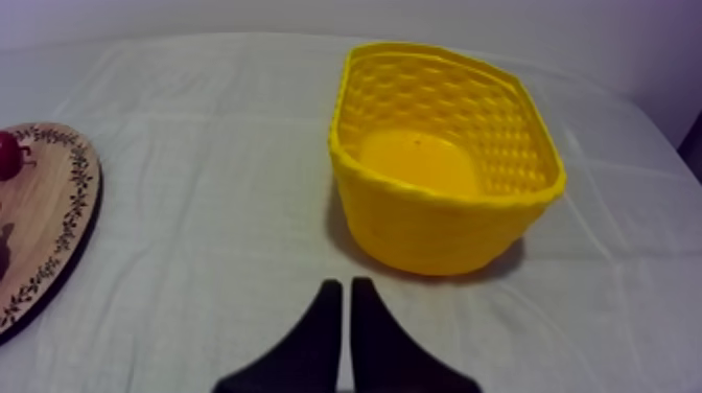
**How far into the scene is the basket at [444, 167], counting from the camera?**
41.8cm

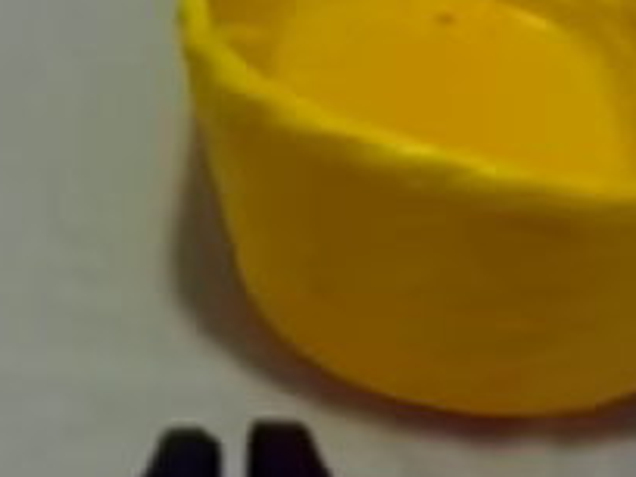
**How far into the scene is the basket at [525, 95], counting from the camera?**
41.8cm

